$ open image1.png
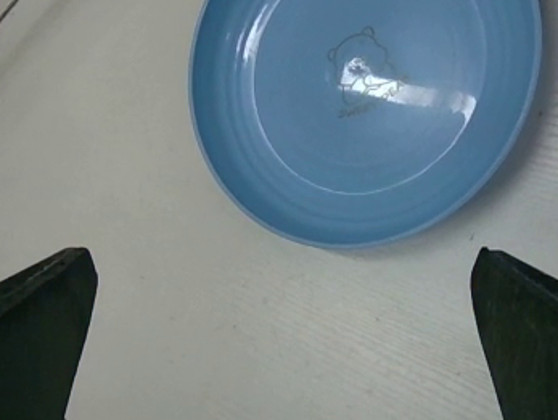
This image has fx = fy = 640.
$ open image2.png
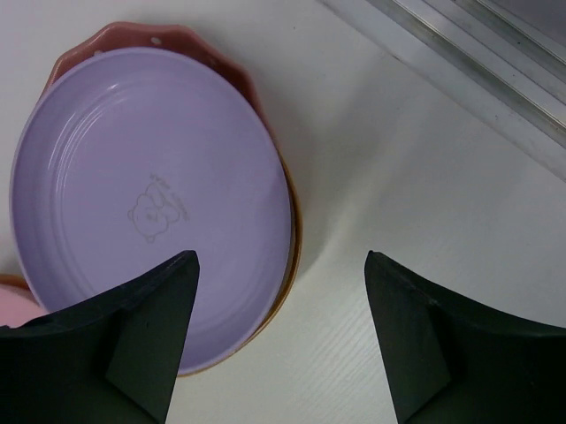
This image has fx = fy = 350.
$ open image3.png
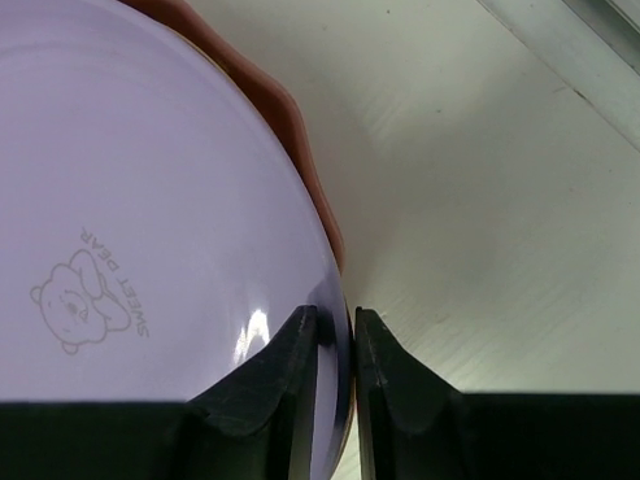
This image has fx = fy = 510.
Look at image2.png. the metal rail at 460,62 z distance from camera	21 centimeters.
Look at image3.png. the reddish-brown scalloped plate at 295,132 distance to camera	18 centimeters.
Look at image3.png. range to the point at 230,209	15 centimeters.
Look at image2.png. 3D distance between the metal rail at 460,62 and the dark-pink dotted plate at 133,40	21 centimeters.
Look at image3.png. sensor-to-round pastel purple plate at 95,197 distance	16 centimeters.
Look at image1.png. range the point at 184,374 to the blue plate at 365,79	21 centimeters.
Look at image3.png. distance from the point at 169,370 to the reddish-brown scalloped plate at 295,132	9 centimeters.
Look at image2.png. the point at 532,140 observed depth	21 centimeters.
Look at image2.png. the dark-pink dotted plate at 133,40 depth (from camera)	22 centimeters.
